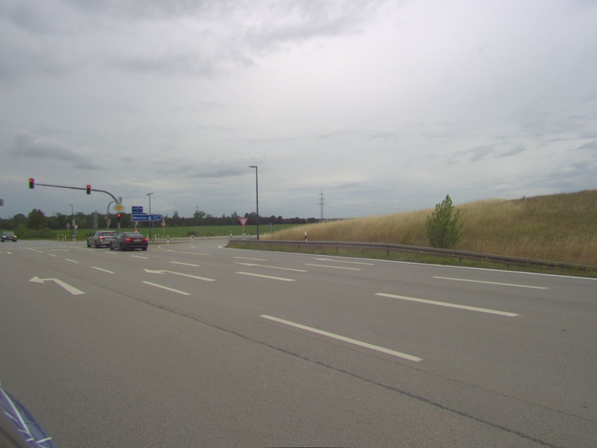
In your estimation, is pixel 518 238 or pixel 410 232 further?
pixel 410 232

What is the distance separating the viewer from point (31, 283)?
442 inches

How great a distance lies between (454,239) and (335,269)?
26.4 feet

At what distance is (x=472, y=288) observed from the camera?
9.15m

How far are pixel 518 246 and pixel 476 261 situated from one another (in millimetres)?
3246

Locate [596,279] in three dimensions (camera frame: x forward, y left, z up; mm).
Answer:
(10688, -8747, -1596)

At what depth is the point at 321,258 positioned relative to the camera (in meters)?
20.8

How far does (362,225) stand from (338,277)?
63.1 ft

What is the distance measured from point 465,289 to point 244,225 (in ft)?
124

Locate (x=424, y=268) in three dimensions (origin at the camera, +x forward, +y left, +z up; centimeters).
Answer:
(1421, -486, -168)

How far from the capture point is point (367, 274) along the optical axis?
12.3m

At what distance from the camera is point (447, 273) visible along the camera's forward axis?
1269 cm

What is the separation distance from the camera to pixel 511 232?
21.1 meters

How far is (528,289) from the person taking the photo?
8.85 metres

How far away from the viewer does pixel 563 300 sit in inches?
291

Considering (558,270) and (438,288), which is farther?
(558,270)

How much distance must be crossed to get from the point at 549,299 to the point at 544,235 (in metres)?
14.3

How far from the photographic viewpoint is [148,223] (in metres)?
44.3

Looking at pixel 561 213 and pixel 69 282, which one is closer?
pixel 69 282

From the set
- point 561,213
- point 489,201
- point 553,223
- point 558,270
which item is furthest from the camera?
point 489,201

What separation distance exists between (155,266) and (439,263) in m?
12.2

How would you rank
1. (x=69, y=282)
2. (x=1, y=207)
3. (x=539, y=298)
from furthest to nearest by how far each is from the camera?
(x=1, y=207) → (x=69, y=282) → (x=539, y=298)

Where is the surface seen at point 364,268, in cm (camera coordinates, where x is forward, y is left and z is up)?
(1449, -258, -169)
